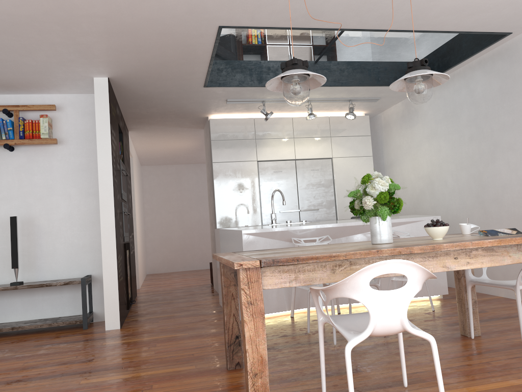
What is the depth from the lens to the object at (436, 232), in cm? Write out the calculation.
Edges: (424, 229), (449, 228)
True size across the line of sight ≈ 15.2 cm
Size in the image = √((449 - 424)² + (229 - 228)²) = 25 px
Focal length ≈ 450 px
Distance = focal length · true size / size in the image = 450 · 15.2 / 25 = 273.6 cm
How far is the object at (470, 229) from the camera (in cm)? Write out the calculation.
Edges: (460, 228), (480, 227)
True size across the line of sight ≈ 13.7 cm
Size in the image = √((480 - 460)² + (228 - 227)²) = 20 px
Distance = focal length · true size / size in the image = 450 · 13.7 / 20 = 308.2 cm
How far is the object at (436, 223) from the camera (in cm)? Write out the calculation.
Edges: (424, 225), (449, 224)
True size across the line of sight ≈ 15.3 cm
Size in the image = √((449 - 424)² + (225 - 224)²) = 25 px
Distance = focal length · true size / size in the image = 450 · 15.3 / 25 = 275.4 cm
